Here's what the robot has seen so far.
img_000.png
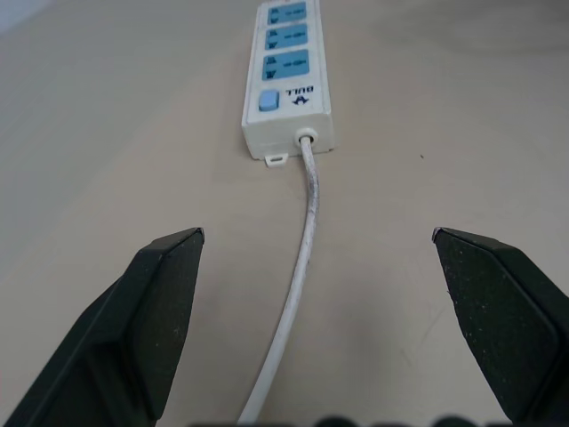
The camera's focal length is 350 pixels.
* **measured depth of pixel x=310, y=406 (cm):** 15
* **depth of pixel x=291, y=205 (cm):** 22
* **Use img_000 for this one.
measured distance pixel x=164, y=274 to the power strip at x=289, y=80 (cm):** 19
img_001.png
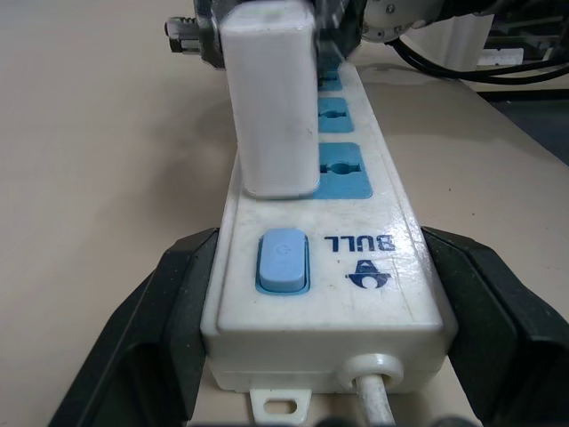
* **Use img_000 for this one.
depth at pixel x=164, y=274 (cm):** 7
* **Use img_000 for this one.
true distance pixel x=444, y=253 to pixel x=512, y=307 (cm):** 3
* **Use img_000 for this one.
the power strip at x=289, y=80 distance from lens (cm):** 23
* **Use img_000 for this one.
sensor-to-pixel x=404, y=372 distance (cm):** 15
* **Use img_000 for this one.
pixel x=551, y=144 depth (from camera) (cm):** 21
